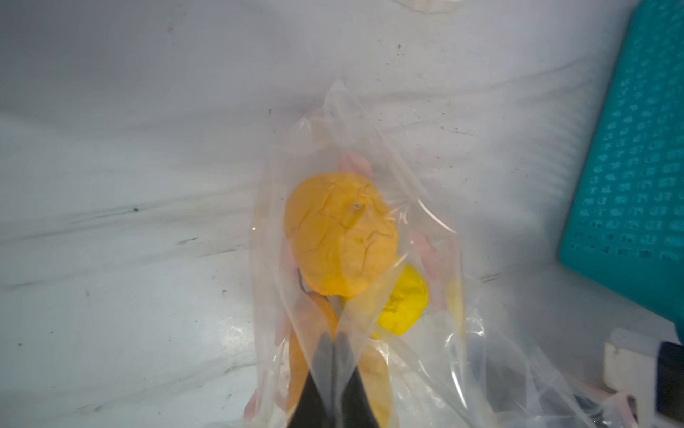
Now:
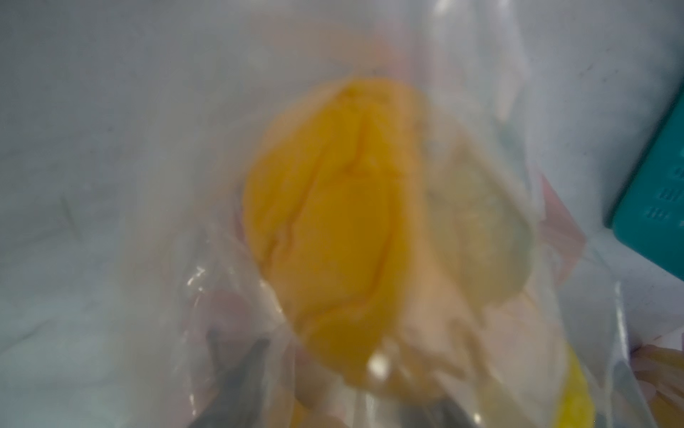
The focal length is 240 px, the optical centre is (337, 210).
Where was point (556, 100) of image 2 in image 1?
[502, 181]
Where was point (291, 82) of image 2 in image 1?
[390, 163]
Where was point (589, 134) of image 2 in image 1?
[526, 199]
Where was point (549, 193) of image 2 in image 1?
[510, 227]
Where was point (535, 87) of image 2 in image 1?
[490, 175]
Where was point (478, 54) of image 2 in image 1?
[460, 160]
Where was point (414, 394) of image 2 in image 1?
moved
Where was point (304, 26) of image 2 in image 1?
[396, 148]
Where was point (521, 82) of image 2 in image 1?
[482, 172]
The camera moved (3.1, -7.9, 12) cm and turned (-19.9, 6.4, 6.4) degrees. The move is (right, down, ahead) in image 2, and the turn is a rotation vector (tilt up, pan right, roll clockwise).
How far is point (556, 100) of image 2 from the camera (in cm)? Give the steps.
In image 1: (502, 181)
Lens distortion: small
With the camera's turn undone = (502, 181) rotated by (19.9, -6.4, -6.4) degrees = (473, 76)
Shift in x = 473 - 556 = -83 px
Pixels from centre = 473 - 337 = 136 px
Depth = (focal length × move right - pixels from centre × move ahead) / shift = (240 × 3.1 - 136 × 12) / (-83) = (744 - 1632) / (-83) = -888 / (-83) = 10.7 cm
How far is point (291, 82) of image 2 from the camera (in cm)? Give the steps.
In image 1: (390, 163)
Lens distortion: small, but non-square pixels can throw off triangulation
Depth by eye ≈ 7.4 cm
